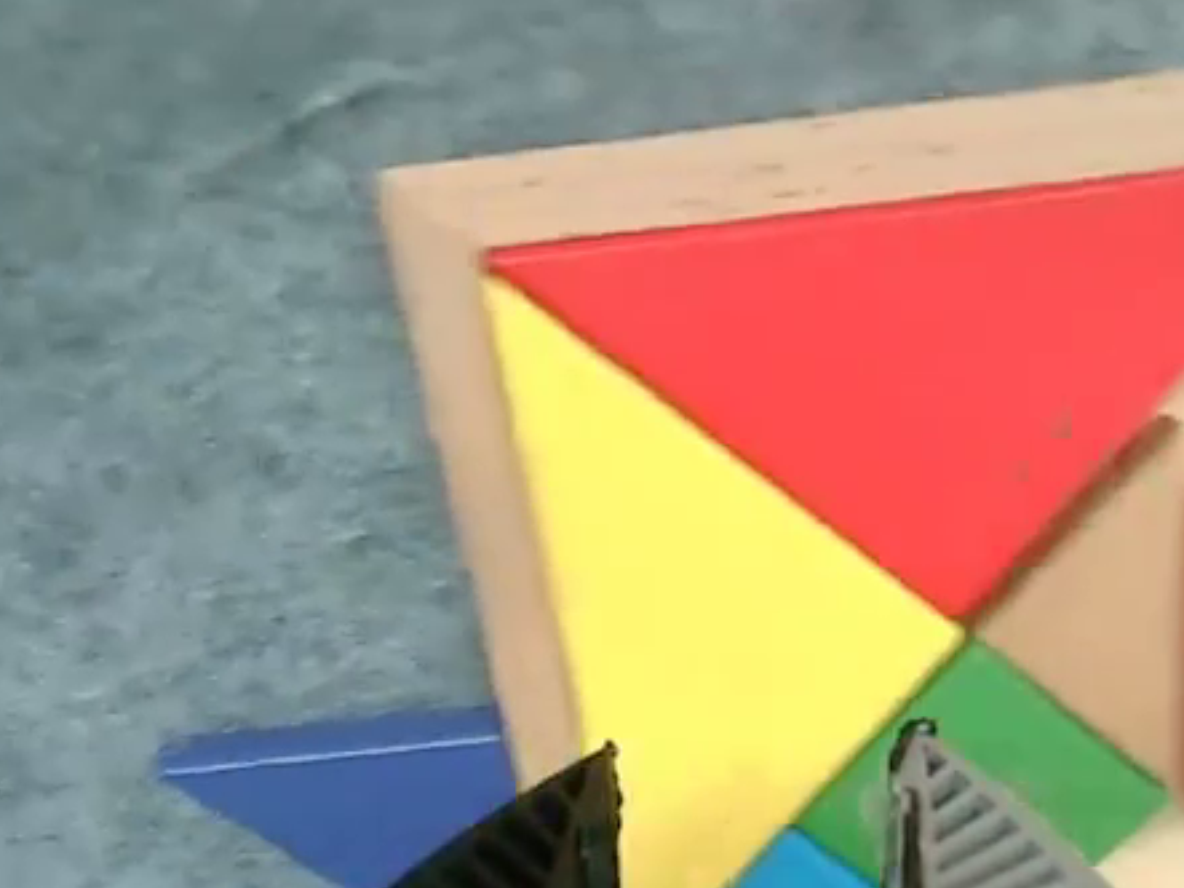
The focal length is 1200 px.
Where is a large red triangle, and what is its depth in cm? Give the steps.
Position in the image: (934, 367)
Opposite edges: (931, 198), (976, 602)
Apparent size = √((976 - 931)² + (602 - 198)²) = 406 px
Real size ≈ 4.7 cm
Distance from the camera = focal length · real size / apparent size = 1200 · 4.7 / 406 = 13.9 cm
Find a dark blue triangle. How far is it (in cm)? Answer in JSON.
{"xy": [356, 798], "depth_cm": 15.8}
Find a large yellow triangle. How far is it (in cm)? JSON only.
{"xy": [736, 648], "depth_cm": 14.8}
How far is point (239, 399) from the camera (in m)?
0.146
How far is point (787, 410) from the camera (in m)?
0.138
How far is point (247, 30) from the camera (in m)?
0.131
